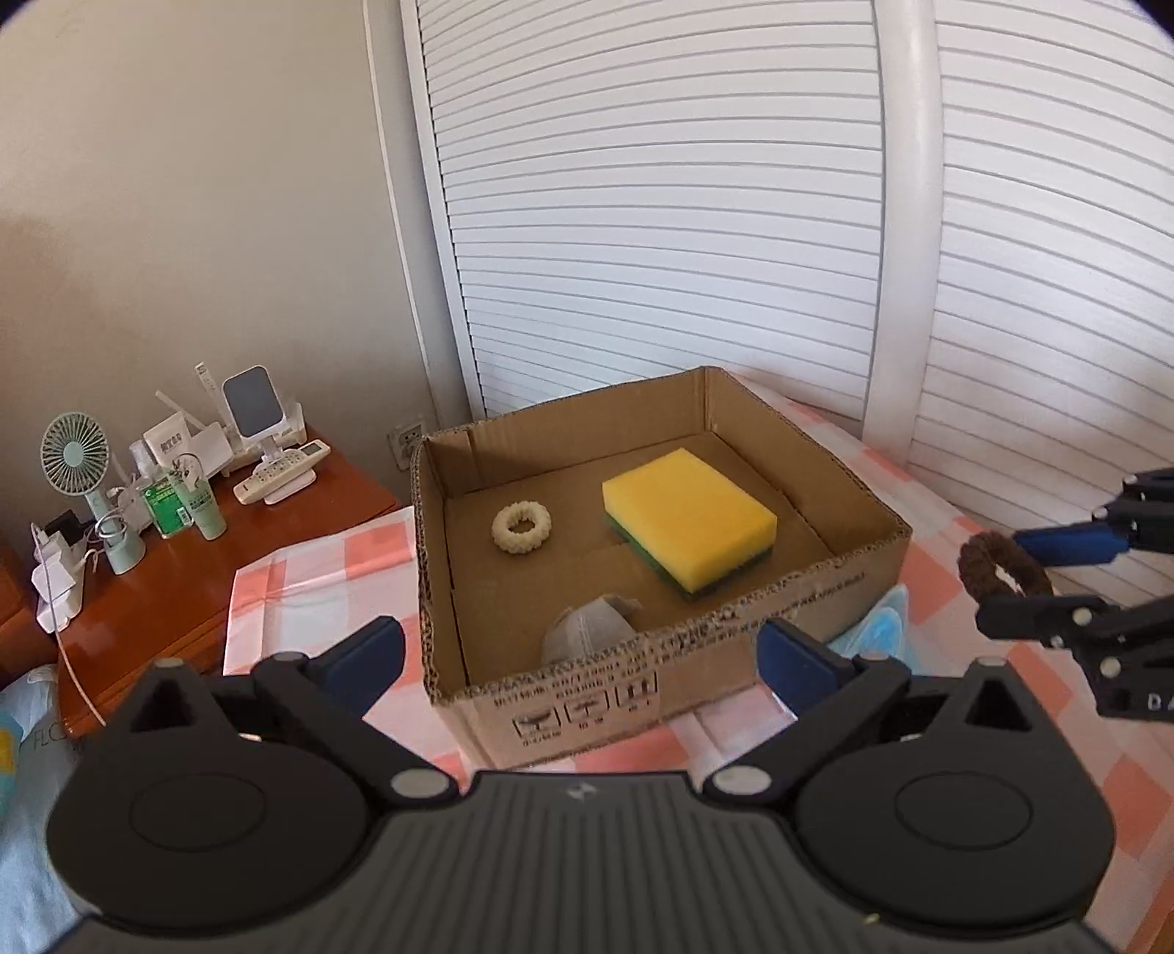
Assuming the pale blue soft toy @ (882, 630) and the cream scrunchie were identical in real size, which would cover fewer pixels, the cream scrunchie or the pale blue soft toy?
Answer: the cream scrunchie
Which one is the better candidate to cover up the other by being placed over it, the yellow sponge or the cream scrunchie?
Answer: the yellow sponge
Scanning the photo from the right edge inward, does the cream scrunchie show up later than the yellow sponge?
Answer: yes
If the cream scrunchie were shoved sideways into the yellow sponge, which side of the cream scrunchie would take the hit, right or left, as the camera sees it?
Answer: right
Claim one: the cream scrunchie is longer than the yellow sponge. Claim two: the cream scrunchie is shorter than the yellow sponge. Which one can be accepted, claim two or claim one?
Answer: claim two
Which half, top or bottom, does the pale blue soft toy occupy after the frame is given a three-quarter turn anticlockwise?
Answer: bottom
